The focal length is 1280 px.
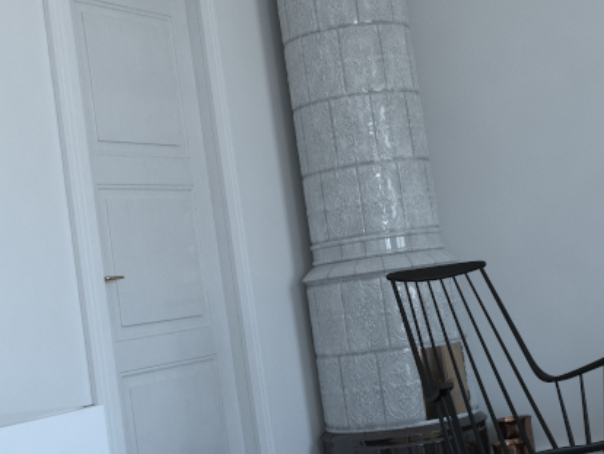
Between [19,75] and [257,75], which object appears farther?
[257,75]

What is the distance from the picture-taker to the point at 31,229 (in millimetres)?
4422

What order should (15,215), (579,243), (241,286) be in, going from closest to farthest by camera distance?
1. (15,215)
2. (241,286)
3. (579,243)

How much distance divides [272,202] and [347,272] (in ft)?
1.71

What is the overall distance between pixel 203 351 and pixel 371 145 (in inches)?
47.3

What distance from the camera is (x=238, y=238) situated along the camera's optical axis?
5552 mm

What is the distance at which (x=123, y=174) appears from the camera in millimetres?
5025

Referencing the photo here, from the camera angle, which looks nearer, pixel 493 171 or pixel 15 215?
pixel 15 215

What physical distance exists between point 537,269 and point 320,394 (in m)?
1.17

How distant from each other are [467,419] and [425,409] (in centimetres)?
22

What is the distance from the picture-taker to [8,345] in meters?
4.24

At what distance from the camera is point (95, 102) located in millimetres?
4933

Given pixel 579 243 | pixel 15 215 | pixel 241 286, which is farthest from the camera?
pixel 579 243

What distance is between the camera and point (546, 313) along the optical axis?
596 centimetres

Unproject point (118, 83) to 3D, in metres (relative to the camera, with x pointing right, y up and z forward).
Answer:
(-0.73, 0.57, 5.09)

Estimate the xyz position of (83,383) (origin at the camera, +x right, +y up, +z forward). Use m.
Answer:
(-0.77, -0.55, 4.55)

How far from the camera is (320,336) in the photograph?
5.85 m

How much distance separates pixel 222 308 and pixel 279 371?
45 cm

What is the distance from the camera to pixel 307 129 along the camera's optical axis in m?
5.87

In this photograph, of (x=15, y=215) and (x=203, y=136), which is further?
(x=203, y=136)

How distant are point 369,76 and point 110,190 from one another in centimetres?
142

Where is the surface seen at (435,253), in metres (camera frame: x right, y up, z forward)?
(0.60, -0.12, 5.78)

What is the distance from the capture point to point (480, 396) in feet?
20.1
